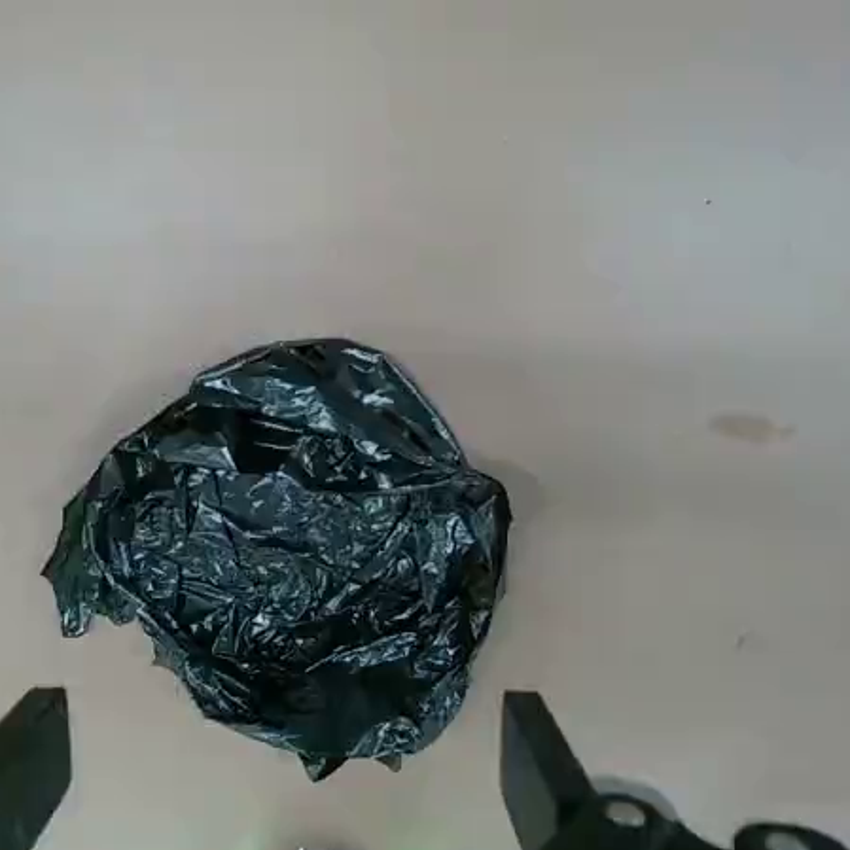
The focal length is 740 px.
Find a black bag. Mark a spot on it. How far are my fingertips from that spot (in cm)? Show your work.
Where the fingertips would meet: at (289, 703), depth ≈ 15.6 cm
Black bag: at (298, 531), depth ≈ 63.9 cm
Ahead = object depth - fingertip depth = 63.9 - 15.6 = 48.3 cm
Right of the fingertips ≈ -1.8 cm
Down from the fingertips ≈ 0.7 cm
Total distance = √(ahead² + right² + down²) = √(48.3² + (-1.8)² + 0.7²) = 48.3 cm
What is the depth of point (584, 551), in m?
0.657
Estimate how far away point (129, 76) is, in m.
0.564
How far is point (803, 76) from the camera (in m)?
0.563
